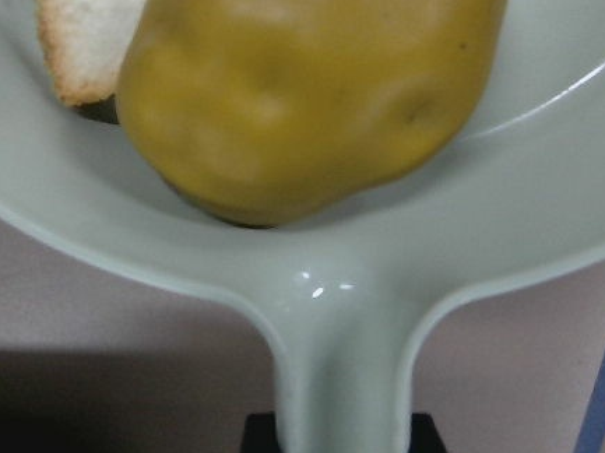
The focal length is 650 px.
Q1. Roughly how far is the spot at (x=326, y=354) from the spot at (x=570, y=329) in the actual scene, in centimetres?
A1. 12.7 cm.

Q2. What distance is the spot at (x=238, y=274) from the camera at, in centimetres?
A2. 14.0 cm.

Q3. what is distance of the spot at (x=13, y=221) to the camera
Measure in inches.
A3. 4.9 in.

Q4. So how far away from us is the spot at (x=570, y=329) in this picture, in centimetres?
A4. 23.0 cm.

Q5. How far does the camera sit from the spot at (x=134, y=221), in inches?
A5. 5.5 in.

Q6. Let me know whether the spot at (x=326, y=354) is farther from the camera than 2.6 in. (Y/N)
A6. Y.

